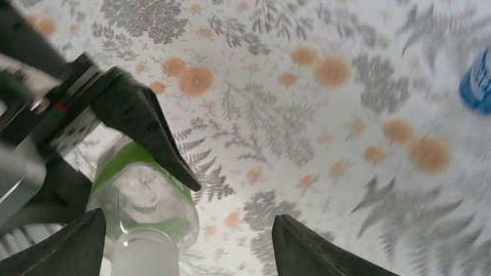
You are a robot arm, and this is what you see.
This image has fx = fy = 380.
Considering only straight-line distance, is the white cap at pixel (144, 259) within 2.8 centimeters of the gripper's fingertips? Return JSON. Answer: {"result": false}
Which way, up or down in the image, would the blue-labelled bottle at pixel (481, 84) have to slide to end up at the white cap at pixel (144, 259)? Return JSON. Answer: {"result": "down"}
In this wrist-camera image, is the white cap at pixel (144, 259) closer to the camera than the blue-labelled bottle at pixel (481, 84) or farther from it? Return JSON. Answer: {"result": "closer"}
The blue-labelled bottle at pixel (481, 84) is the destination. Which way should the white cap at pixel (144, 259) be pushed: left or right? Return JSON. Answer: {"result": "right"}
